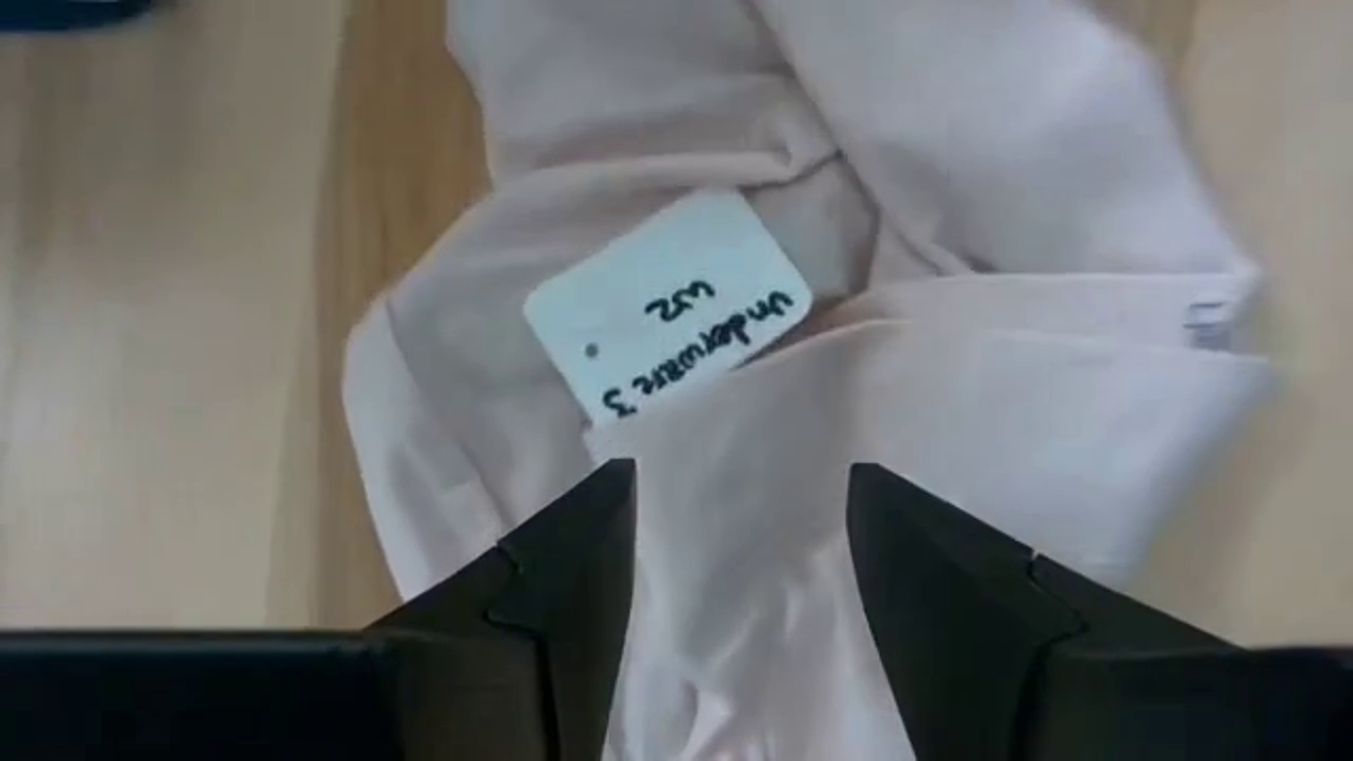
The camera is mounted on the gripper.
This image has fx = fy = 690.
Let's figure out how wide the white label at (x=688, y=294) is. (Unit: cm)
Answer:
Somewhere near 3.3cm.
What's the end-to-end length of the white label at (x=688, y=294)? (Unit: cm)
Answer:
Around 5.0cm, longest side.
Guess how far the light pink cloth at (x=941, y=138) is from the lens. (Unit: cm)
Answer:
It's about 13.4cm away.
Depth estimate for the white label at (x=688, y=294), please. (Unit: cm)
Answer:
Depth: 13.6cm.
